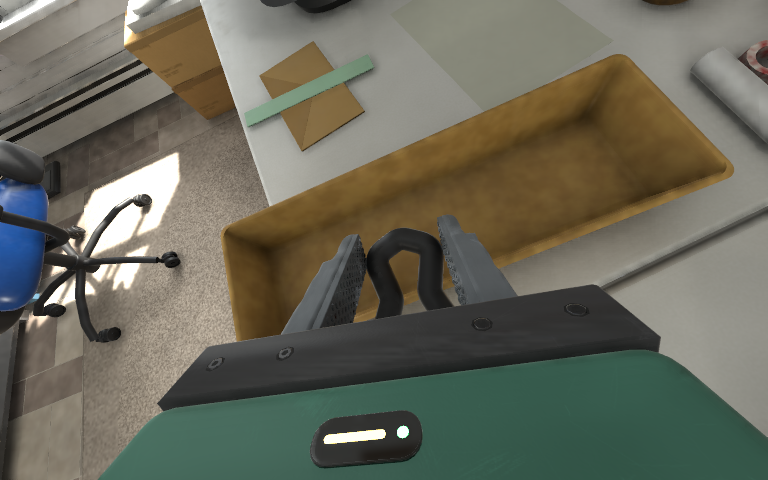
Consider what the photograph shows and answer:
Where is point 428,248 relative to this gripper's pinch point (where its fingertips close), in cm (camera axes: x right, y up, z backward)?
(1.7, -0.4, 1.1)

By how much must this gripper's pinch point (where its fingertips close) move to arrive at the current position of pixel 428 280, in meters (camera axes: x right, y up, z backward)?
(0.016, -0.024, 0.017)

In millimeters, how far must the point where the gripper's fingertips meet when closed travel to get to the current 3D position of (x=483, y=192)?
158

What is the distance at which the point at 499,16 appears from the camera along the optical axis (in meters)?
0.371

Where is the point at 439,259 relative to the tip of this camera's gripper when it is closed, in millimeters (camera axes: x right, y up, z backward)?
(23, -11, 13)

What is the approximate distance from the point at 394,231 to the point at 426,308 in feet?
0.174

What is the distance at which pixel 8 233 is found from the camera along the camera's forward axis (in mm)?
838

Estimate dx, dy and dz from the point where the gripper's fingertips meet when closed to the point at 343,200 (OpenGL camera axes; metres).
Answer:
(-0.055, 0.043, -0.111)

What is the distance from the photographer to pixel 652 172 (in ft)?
0.837

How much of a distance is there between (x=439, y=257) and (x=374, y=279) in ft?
0.142

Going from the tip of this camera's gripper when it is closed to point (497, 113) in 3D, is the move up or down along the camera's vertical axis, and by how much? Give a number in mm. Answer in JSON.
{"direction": "up", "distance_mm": 121}

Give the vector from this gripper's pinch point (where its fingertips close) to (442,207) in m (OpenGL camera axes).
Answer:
(0.053, 0.037, -0.118)

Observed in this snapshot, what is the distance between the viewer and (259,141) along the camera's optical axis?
39.3cm

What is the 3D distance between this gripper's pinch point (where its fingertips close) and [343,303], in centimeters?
7.2

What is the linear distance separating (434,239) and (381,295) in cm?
4.9

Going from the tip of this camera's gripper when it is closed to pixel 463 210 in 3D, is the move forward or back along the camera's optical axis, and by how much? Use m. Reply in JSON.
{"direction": "forward", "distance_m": 0.112}

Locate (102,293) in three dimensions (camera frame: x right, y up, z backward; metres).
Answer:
(-1.327, -0.252, -1.303)

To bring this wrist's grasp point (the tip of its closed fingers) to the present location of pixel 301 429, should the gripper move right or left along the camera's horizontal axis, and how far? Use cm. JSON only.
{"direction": "left", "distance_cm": 2.6}

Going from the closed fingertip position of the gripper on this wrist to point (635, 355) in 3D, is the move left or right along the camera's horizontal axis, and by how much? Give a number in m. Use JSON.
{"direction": "right", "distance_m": 0.033}

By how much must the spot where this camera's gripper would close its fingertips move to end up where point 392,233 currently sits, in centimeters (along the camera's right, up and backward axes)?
(-0.6, 0.5, 0.2)
